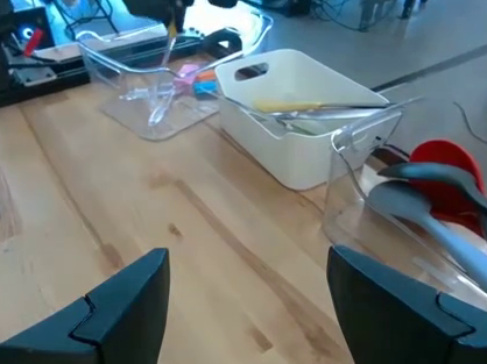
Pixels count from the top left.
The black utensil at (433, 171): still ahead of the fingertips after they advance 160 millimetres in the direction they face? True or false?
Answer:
true
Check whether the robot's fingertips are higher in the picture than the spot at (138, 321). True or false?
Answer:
true
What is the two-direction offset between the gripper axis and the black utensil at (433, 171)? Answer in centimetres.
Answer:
right 18.6, down 4.1
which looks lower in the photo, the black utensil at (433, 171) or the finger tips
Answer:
the finger tips
